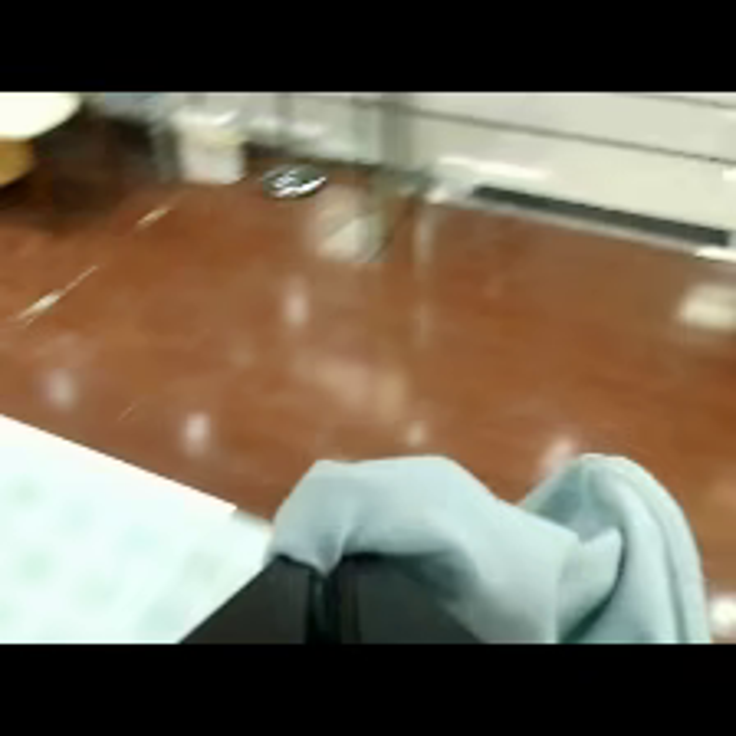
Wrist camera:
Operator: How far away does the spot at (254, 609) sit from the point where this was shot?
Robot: 144 millimeters
